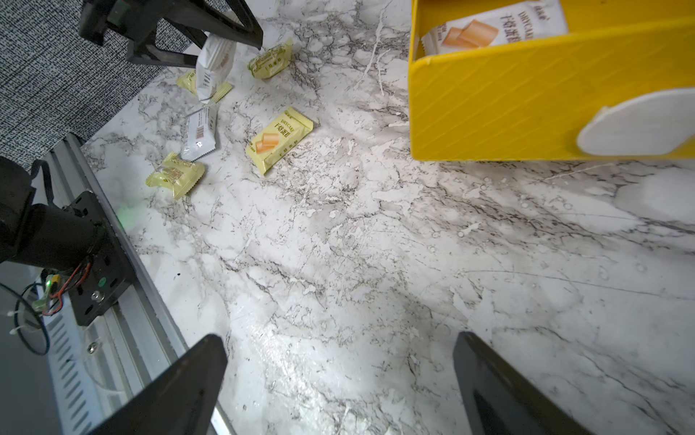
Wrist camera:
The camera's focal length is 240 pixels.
In this image, how far are the gripper's fingertips from the white packet at (529, 20)?
[A] 41.5 centimeters [B] 79.3 centimeters [C] 21.7 centimeters
Answer: [C]
in my own camera frame should I move up or down so I'm pointing straight at the pale yellow packet at (278, 138)
[A] up [B] down
Answer: [A]
Where's the pale yellow packet at (278, 138) relative to the claw, left or right?
[A] right [B] left
Answer: [B]
What forward advance puts the fingertips level with the pale yellow packet at (278, 138)?
[A] 16.9 centimeters [B] 24.5 centimeters
Answer: [B]
